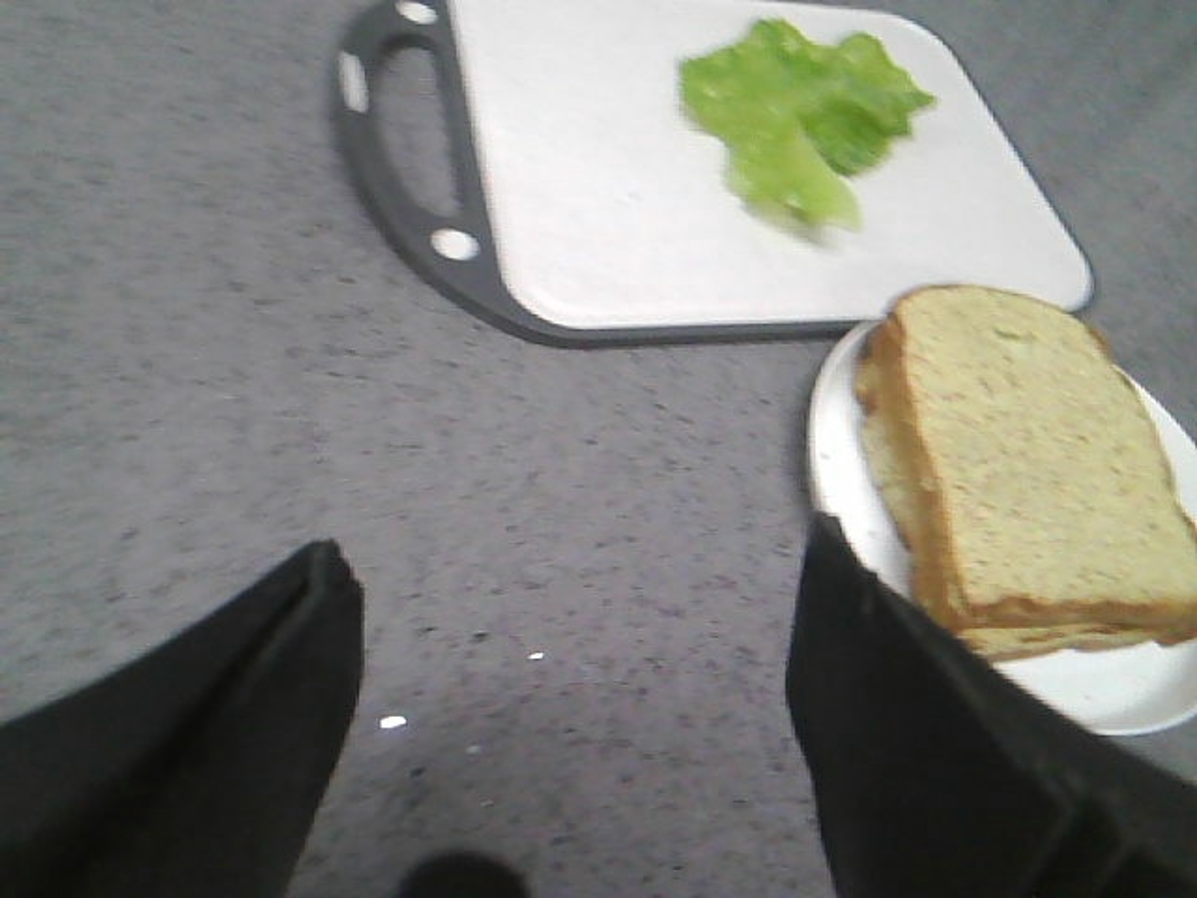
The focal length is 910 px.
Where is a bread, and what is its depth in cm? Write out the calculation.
Location: (1020, 468)
Opposite edges: (957, 286), (1085, 648)
Span in the image = √((1085 - 957)² + (648 - 286)²) = 384 px
Physical span ≈ 14.2 cm
Depth = focal length · physical span / span in the image = 910 · 14.2 / 384 = 33.7 cm
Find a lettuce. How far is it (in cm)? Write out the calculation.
Location: (808, 113)
Opposite edges: (707, 56), (879, 162)
Span in the image = √((879 - 707)² + (162 - 56)²) = 202 px
Physical span ≈ 10.3 cm
Depth = focal length · physical span / span in the image = 910 · 10.3 / 202 = 46.4 cm
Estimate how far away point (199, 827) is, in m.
0.077
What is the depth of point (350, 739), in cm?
25.7
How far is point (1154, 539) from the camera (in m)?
0.323
